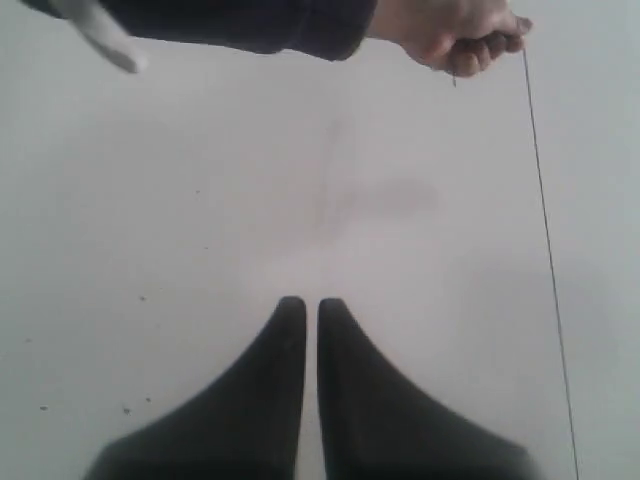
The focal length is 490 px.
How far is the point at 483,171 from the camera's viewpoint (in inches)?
31.29

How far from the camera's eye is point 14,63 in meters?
0.700

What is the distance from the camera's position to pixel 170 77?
29.76 inches

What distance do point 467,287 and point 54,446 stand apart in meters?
0.587

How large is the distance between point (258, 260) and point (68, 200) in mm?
270

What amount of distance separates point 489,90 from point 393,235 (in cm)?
30.3

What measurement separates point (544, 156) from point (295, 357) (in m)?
0.780

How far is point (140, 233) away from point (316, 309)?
630mm

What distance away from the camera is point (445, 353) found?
726 mm

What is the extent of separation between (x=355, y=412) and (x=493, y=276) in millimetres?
760

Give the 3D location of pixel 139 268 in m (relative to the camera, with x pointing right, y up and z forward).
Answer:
(-0.241, -0.068, 0.667)

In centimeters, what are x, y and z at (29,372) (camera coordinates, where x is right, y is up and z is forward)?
(-34.3, -18.4, 59.1)

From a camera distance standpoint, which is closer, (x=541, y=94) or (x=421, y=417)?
(x=421, y=417)

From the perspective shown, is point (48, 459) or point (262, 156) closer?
point (48, 459)

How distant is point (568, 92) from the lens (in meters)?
0.791

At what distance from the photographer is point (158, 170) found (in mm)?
724

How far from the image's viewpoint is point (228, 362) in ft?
2.141

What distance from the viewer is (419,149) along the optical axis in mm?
789

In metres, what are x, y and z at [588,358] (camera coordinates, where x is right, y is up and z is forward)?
(0.406, -0.212, 0.748)

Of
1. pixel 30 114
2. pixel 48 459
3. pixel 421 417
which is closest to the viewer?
pixel 421 417

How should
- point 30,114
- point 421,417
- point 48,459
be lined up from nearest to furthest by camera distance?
1. point 421,417
2. point 48,459
3. point 30,114

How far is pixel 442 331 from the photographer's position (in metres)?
0.737

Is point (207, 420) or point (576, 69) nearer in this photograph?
point (207, 420)
